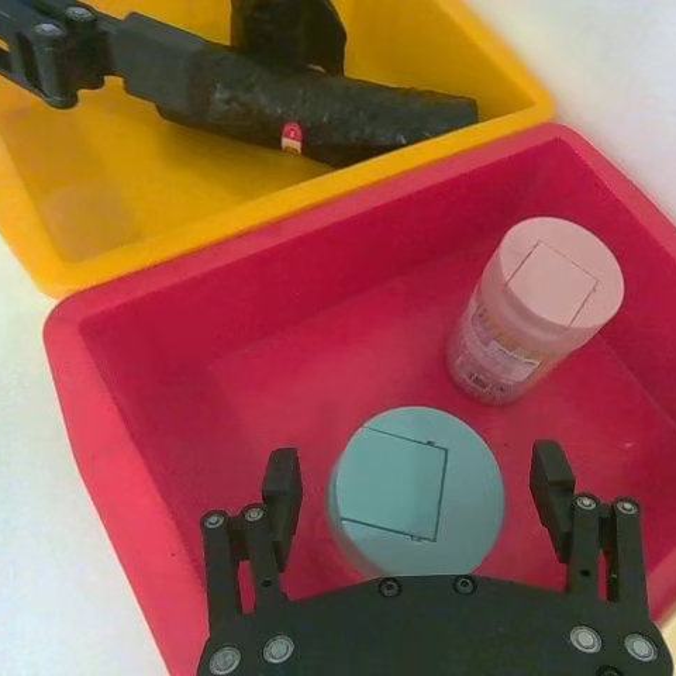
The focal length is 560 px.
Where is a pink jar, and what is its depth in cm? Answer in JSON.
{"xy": [549, 289], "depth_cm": 19.8}
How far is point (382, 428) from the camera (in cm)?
16.0
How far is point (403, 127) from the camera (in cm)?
27.8
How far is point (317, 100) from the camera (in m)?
0.283
